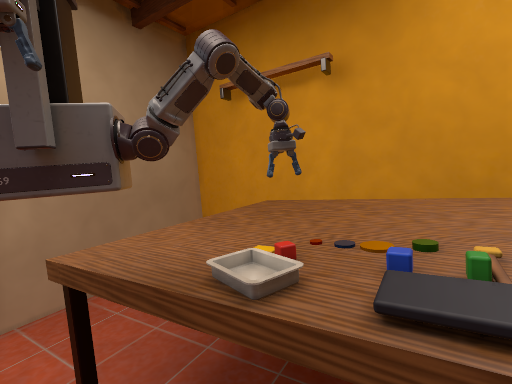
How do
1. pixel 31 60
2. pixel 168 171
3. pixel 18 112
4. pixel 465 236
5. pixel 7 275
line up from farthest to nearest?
pixel 168 171 → pixel 7 275 → pixel 465 236 → pixel 18 112 → pixel 31 60

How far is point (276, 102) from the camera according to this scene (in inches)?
30.14

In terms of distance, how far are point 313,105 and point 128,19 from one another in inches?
88.10

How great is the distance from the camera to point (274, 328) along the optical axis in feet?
1.683

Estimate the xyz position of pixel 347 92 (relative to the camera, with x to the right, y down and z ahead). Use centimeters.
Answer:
(89.6, -97.4, 267.9)

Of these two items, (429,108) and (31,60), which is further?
(429,108)

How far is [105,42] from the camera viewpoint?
278.3 centimetres

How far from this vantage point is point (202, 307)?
61.1 cm

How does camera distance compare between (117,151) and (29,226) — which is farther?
(29,226)

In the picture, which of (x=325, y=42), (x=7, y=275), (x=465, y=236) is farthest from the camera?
(x=325, y=42)

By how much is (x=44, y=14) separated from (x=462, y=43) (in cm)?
274.7

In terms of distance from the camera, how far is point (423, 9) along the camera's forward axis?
2.287 meters

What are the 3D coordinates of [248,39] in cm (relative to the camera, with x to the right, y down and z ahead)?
(-8.8, -178.2, 319.7)

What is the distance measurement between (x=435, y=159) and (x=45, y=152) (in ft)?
8.771

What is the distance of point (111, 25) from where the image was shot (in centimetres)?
284.1

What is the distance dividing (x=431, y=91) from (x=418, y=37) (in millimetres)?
474

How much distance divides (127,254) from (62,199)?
1868mm

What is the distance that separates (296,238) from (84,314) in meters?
0.884

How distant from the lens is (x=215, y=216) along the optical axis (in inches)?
69.72

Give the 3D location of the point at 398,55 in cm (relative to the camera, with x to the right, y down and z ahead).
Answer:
(125.9, -120.6, 241.8)

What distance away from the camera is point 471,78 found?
2.172m

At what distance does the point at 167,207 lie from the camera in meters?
3.385
